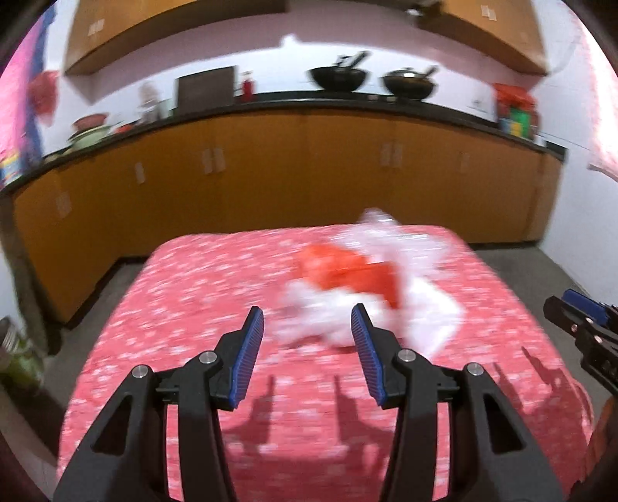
how far away is pixel [333, 405] from the camera in this shot
Reply in plain English.

Looks like 159 millimeters.

So how far away from us is the red flowered cloth at [185, 294] in this picture? Reply in plain English.

Depth: 268 millimeters.

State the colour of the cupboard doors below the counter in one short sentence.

The cupboard doors are brown.

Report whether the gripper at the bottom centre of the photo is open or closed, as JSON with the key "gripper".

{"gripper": "open"}

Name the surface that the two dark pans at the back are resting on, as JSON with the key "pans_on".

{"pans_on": "countertop"}

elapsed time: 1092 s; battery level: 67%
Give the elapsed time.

1092 s

